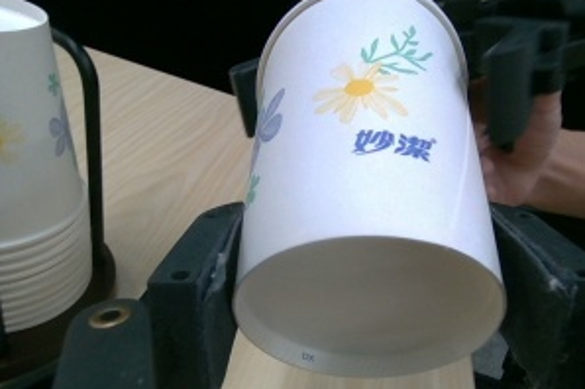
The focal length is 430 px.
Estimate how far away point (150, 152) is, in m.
0.365
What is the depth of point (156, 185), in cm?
32.9
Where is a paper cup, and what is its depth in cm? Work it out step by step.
Pixel: (370, 299)
Edge pixels: (247, 199), (478, 160)
Size in the image = √((478 - 247)² + (199 - 160)²) = 234 px
Real size ≈ 4.4 cm
Depth = focal length · real size / size in the image = 430 · 4.4 / 234 = 8.1 cm
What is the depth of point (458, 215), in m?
0.069
